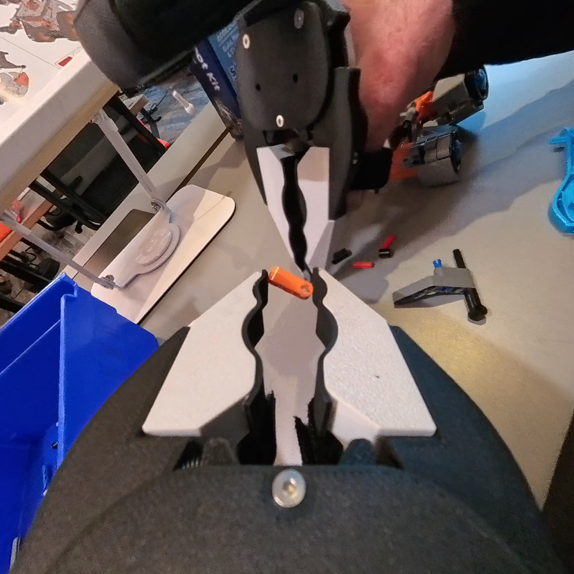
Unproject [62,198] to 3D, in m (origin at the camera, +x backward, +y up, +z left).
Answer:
(-1.280, 0.399, 1.024)

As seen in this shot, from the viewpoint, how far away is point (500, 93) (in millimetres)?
257

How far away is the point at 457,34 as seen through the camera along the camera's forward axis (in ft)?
0.509

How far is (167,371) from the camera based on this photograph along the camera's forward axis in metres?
0.077

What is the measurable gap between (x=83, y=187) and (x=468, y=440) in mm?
1567

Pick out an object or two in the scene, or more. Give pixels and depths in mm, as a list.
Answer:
- white board (185, 221): 394 mm
- blue bin (37, 379): 262 mm
- part-built model (437, 133): 208 mm
- grey table (493, 344): 157 mm
- black axle (471, 298): 169 mm

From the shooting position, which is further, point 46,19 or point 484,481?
point 46,19

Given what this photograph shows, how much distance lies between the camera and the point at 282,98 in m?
0.154

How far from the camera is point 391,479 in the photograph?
0.048m

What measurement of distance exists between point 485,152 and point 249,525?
29.6 cm

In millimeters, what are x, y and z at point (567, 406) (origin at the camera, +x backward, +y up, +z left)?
(-130, -60, -139)

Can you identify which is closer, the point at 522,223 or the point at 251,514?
the point at 251,514

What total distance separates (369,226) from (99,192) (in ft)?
4.705

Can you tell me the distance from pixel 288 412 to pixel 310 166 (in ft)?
0.537

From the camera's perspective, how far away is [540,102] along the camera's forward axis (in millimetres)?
232

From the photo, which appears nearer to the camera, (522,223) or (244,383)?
(244,383)

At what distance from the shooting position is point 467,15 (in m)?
0.150

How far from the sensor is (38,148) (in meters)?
0.244
